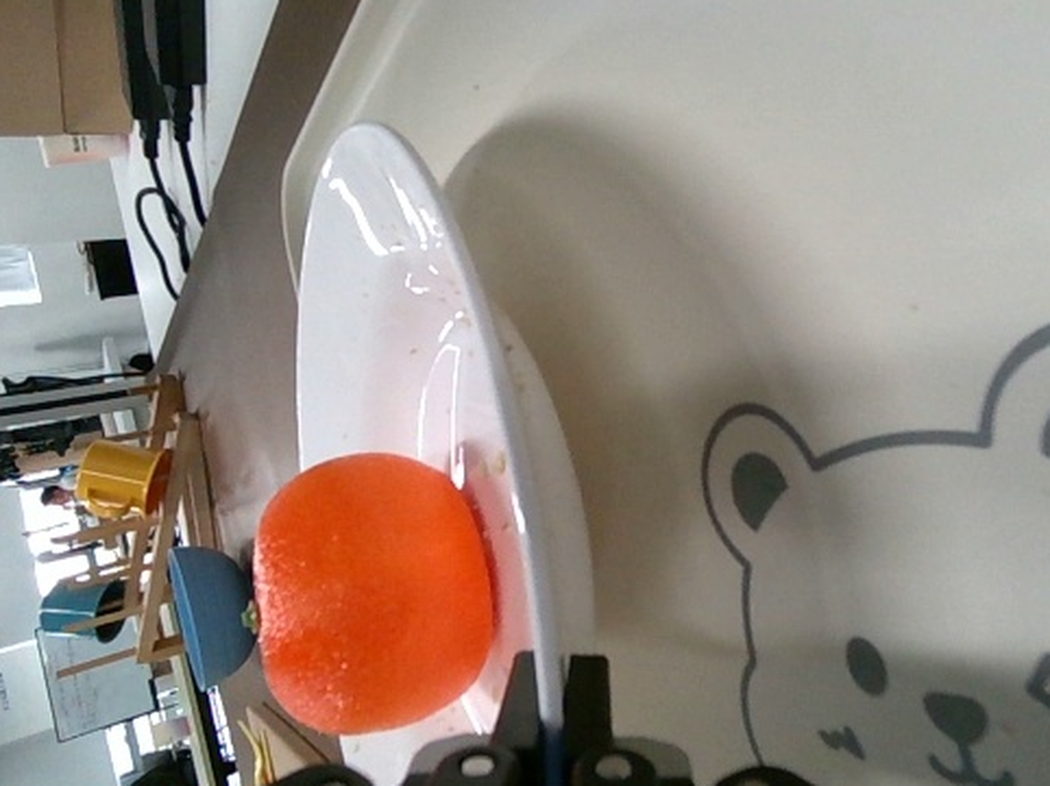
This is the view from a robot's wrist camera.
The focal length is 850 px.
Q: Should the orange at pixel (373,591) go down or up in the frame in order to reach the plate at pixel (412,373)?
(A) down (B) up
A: (B) up
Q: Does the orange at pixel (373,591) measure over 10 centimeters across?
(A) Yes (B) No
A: (B) No
